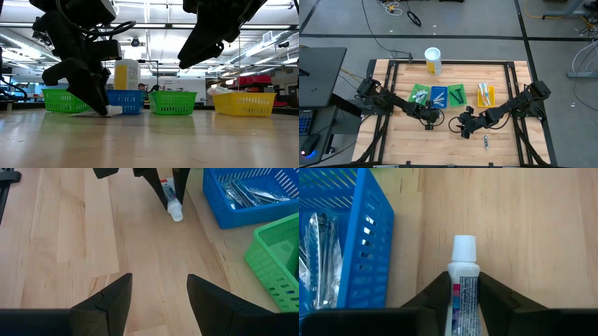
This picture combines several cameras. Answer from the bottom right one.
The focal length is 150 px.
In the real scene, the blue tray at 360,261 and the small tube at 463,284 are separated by 0.059m, point to point.
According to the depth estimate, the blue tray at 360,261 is 0.080m from the camera.
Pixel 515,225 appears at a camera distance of 0.118m.
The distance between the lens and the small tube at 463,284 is 0.093m.
